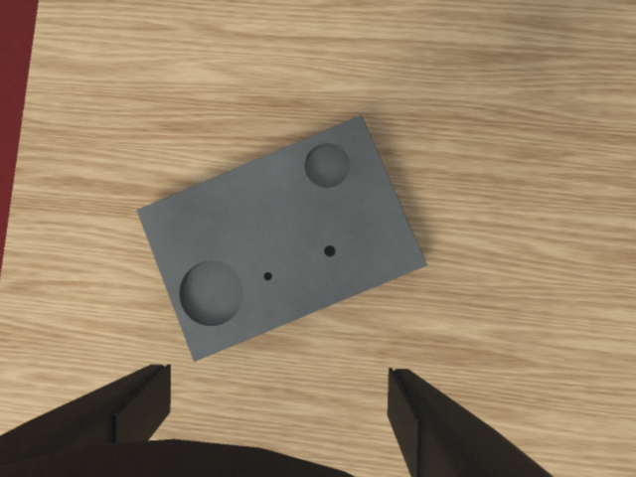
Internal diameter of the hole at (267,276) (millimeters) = 5 millimetres
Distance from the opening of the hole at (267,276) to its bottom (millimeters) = 9 millimetres
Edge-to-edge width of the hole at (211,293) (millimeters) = 38 millimetres
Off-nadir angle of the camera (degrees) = 4 degrees
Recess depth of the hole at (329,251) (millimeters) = 12 millimetres
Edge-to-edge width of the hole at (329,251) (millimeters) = 7 millimetres
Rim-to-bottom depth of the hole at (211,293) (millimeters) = 6 millimetres
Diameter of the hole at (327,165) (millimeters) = 27 millimetres
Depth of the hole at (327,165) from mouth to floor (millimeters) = 7 millimetres
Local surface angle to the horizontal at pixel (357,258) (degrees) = 0 degrees
